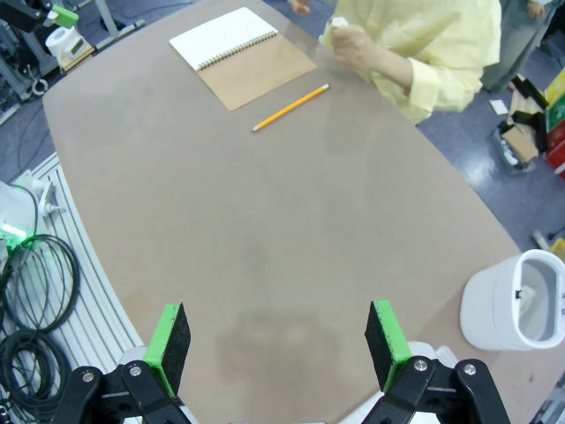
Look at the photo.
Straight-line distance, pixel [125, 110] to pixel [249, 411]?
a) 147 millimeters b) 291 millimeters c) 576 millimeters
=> c
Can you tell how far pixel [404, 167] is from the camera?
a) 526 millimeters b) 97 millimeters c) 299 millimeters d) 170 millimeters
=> a
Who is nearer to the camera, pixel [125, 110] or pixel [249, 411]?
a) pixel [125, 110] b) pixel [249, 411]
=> b
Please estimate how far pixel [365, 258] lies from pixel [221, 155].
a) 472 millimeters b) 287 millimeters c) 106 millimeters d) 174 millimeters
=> b
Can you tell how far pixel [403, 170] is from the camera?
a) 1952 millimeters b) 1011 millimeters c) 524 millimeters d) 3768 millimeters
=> c
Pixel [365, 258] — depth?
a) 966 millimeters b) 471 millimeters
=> b
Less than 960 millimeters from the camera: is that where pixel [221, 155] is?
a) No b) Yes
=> b
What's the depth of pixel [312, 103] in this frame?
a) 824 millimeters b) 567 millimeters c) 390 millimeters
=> b
